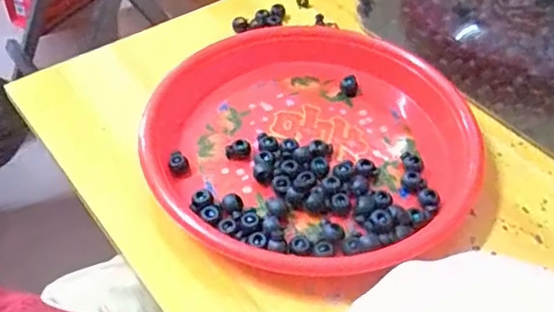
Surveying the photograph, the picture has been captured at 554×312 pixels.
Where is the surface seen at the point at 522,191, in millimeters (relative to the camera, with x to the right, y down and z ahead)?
(189, 27, 455)

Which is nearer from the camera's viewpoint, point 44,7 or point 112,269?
point 112,269

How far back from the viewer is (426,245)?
0.388m

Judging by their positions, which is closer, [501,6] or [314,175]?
[314,175]

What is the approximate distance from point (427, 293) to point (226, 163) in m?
0.179

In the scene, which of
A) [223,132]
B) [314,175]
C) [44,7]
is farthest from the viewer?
[44,7]

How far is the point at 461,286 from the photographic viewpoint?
14.79 inches

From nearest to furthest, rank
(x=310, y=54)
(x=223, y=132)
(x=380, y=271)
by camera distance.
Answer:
1. (x=380, y=271)
2. (x=223, y=132)
3. (x=310, y=54)

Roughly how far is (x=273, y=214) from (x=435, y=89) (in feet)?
0.602

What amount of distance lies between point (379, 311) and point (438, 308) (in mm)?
38

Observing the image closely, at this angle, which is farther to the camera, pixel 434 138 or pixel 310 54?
pixel 310 54

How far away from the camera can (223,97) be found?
517 millimetres

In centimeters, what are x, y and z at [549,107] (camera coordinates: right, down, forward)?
(21.2, -3.8, 46.0)

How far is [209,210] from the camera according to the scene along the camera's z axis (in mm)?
418

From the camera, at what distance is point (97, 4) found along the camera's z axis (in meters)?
1.440

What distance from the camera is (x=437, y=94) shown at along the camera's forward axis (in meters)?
0.491

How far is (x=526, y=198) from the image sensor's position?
449 mm

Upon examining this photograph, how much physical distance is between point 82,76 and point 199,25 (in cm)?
12.4

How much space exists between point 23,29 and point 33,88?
0.992 m

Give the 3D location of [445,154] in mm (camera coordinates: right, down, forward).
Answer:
(130, -1, 457)

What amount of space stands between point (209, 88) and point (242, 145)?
0.260 feet

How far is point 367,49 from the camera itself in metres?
0.529

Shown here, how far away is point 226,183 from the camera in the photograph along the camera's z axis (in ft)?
1.474
